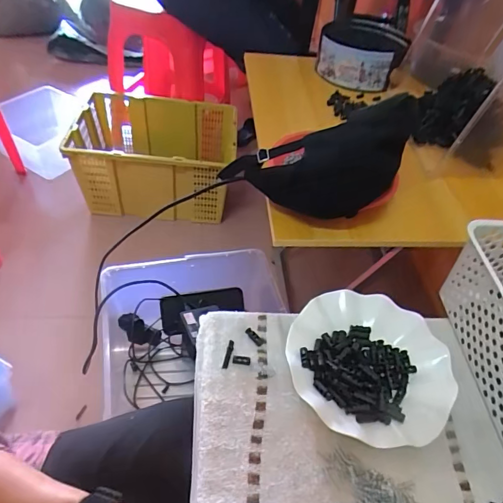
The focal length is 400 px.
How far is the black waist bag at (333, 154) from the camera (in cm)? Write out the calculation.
Edges: (217, 178), (417, 98)
Actual size ~ 27.9 cm
Size in the image = sqrt((417 - 217)**2 + (178 - 98)**2) = 215 px
Distance from the camera = focal length * actual size / size in the image = 400 * 27.9 / 215 = 51.9 cm
